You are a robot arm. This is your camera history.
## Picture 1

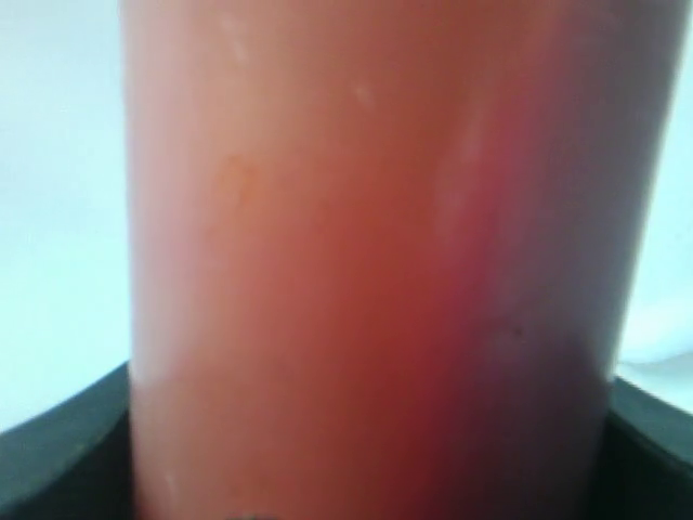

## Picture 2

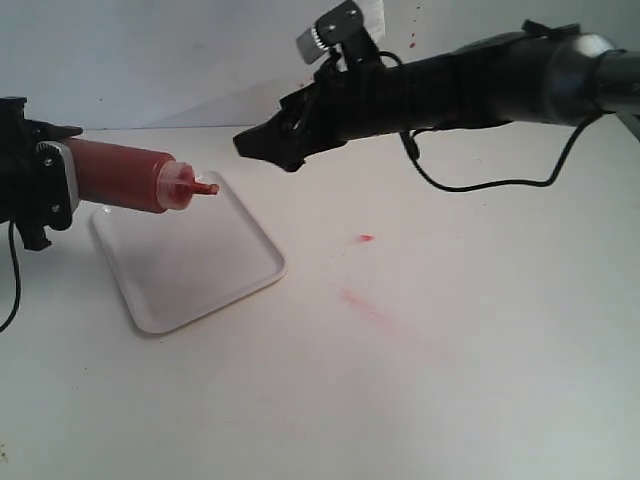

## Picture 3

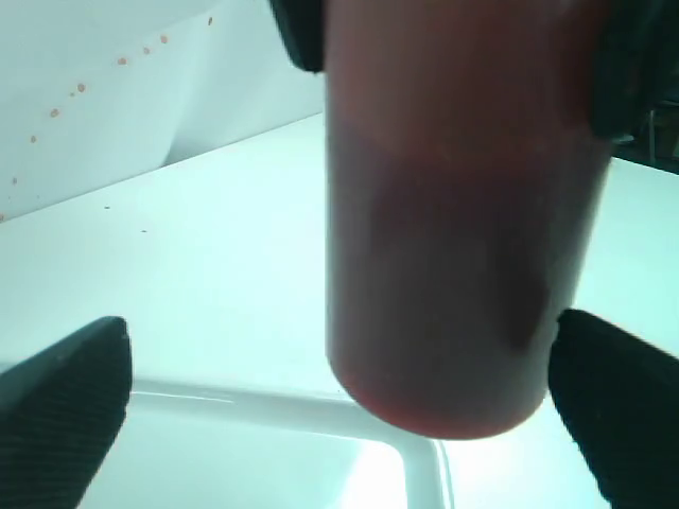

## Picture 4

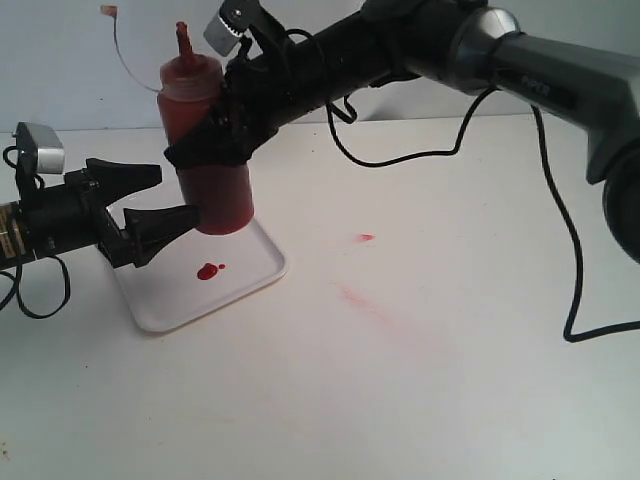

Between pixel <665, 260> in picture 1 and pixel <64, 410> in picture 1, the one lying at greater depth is pixel <665, 260> in picture 1.
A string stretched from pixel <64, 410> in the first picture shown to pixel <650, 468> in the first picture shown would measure 84mm.
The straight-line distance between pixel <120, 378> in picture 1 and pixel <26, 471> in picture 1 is 27mm.
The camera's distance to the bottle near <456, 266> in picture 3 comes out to 91mm.
